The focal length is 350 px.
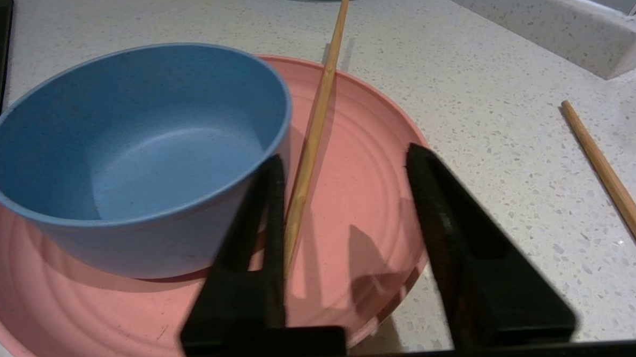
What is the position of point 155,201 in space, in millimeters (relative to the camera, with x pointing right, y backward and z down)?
(-80, -170, 11)

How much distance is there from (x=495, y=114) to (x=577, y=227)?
3.83 inches

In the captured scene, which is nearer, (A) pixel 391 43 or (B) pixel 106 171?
(B) pixel 106 171

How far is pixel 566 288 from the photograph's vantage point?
15.4cm

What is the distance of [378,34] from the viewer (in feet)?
1.064

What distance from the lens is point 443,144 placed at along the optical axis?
0.221 meters

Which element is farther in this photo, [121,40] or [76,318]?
[121,40]

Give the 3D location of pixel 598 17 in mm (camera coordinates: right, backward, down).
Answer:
(226, -275, -129)

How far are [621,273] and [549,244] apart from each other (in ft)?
0.104

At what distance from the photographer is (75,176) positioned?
0.163 meters

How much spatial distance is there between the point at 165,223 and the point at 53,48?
27.3 cm

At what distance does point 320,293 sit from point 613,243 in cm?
15.1

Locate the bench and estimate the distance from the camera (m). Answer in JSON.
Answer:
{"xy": [489, 88], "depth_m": 0.267}

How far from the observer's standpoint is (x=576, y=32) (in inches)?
11.43

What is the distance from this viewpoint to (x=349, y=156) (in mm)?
192

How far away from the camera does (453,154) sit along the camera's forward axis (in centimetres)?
21.4

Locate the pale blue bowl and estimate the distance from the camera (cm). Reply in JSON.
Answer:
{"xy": [135, 158], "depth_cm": 18.5}

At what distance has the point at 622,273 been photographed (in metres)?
0.160

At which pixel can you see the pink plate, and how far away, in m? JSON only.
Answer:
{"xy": [365, 195], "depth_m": 0.175}

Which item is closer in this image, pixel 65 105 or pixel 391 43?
pixel 65 105
